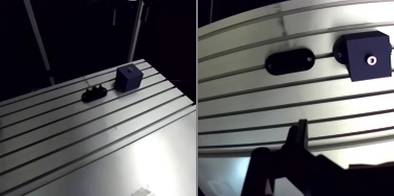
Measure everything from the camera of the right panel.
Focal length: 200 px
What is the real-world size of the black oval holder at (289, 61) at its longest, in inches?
It's about 4.2 in long.
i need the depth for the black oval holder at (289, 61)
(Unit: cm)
38.9 cm or so.
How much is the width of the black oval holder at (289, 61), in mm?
Looks like 48 mm.
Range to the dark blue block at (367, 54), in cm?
The dark blue block at (367, 54) sits about 32.4 cm away.
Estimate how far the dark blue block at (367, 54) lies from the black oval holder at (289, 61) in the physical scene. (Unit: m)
Just about 0.154 m.
